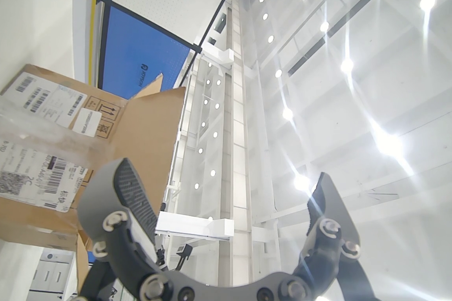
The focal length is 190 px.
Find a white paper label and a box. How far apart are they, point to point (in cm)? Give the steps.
White paper label: pixel (88, 119), depth ~ 27.8 cm
Box: pixel (141, 126), depth ~ 28.2 cm
Offset in the image plane ~ 8.2 cm
Depth offset = 28.2 - 27.8 = 0.4 cm
Distance = sqrt(offset in the image plane**2 + depth offset**2) = sqrt(8.2**2 + 0.4**2) = 8.2 cm
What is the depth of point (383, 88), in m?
3.278
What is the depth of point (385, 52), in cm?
320.9
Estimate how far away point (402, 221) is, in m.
2.920
